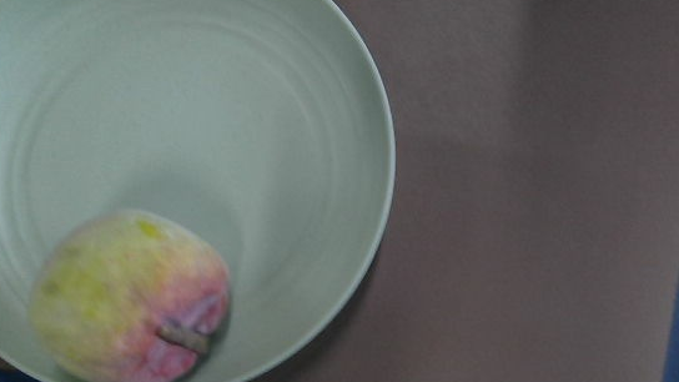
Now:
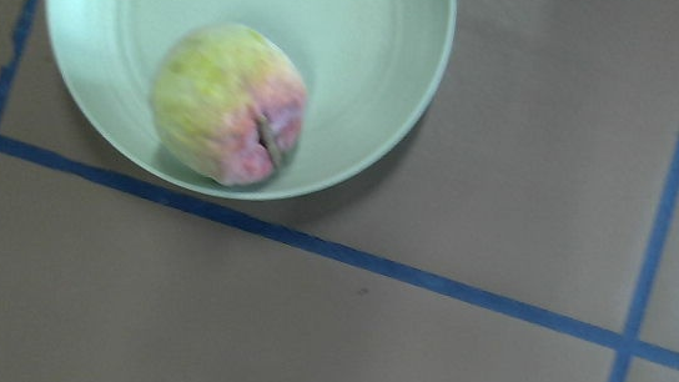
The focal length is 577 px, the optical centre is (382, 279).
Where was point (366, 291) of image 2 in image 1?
out of view
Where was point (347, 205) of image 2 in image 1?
[298, 373]
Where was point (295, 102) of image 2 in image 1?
[209, 292]
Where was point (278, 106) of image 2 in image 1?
[187, 305]
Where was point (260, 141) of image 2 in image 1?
[172, 344]
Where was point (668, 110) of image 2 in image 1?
[666, 208]
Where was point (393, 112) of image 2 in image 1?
[334, 268]
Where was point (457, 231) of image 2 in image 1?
out of view
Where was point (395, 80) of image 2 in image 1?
[332, 225]
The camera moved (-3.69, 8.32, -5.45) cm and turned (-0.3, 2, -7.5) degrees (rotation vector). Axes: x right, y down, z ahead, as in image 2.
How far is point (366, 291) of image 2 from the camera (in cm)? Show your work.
Match in image 1: out of view, so can't triangulate
Estimated depth ≈ 34.0 cm
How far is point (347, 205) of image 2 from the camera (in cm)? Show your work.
Match in image 1: (298, 373)
Lens distortion: small
Corrected for the turn = (298, 373) rotated by (0.3, -2, 7.5) degrees = (266, 357)
Parallax in y = 357 - 205 = 152 px
Pixels from centre = 357 - 279 = 78 px
Depth = (focal length × move down - pixels from centre × move ahead) / parallax = (577 × 8.32 - 78 × (-5.45)) / 152 = (4800.64 - (-425.1)) / 152 = 5225.74 / 152 = 34.4 cm
